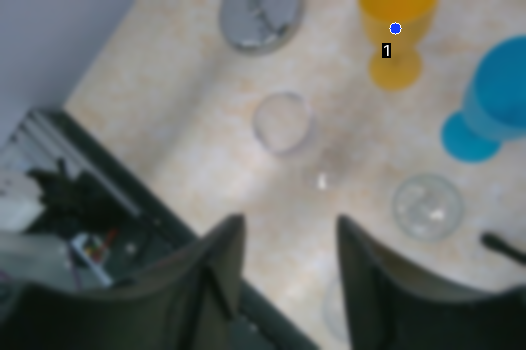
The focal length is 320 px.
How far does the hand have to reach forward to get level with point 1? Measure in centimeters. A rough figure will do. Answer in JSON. {"estimate_cm": 23}
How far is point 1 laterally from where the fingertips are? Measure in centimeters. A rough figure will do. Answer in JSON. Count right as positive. {"right_cm": 10}
